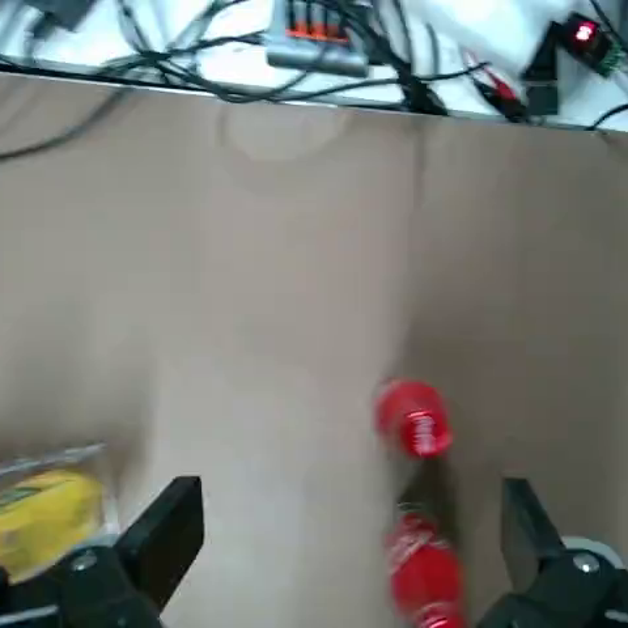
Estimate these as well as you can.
If the jaws kept going straight ahead, would they pass within 1.7 centimeters of the cola bottles at column 411, row 420?
Options: No | Yes
No

How far to go forward till I'm level with the cola bottles at column 411, row 420?
Options: 7 centimeters | 2 centimeters | 13 centimeters | 4 centimeters
13 centimeters

